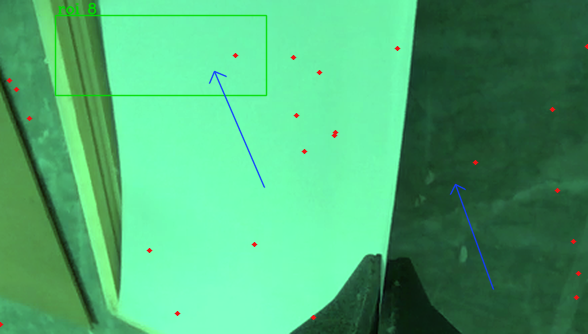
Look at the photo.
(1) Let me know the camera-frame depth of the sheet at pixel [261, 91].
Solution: 11.4 inches
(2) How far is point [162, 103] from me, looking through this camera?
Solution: 13.2 inches
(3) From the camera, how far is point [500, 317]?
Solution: 10.1 inches
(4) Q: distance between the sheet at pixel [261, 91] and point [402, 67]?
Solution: 3.1 inches
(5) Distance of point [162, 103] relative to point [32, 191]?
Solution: 6.9 inches
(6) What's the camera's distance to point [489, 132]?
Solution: 8.9 inches
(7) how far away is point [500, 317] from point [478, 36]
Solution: 5.1 inches
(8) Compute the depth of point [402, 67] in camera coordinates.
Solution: 9.3 inches
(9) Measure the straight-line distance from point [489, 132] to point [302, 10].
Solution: 3.8 inches
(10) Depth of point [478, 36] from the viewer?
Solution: 8.4 inches
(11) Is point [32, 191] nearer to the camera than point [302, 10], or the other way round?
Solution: Point [302, 10]
